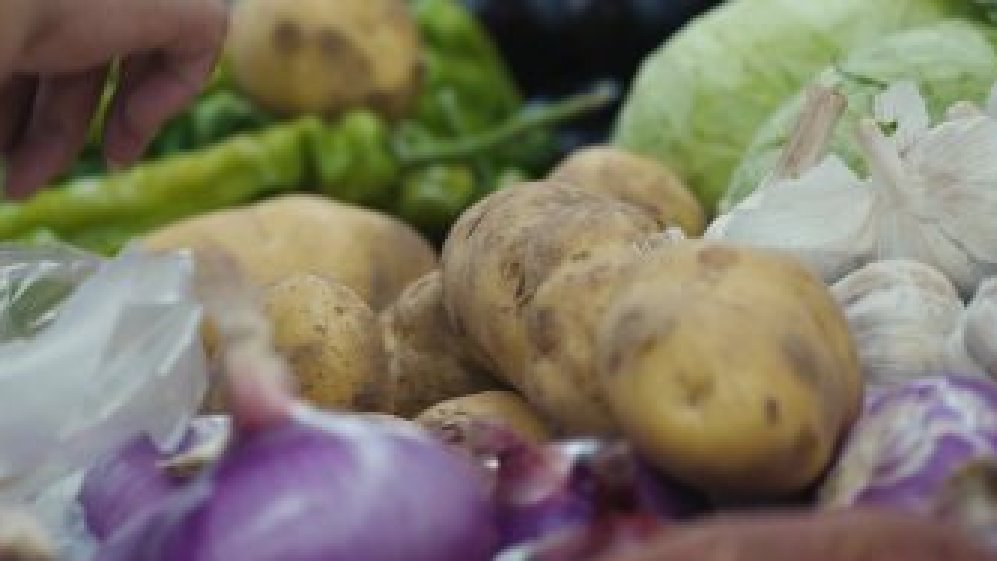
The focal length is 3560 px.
[request] Camera-to-potato located at 308,243 range? Reply in plain English.
[reply] Somewhere near 1.14 m.
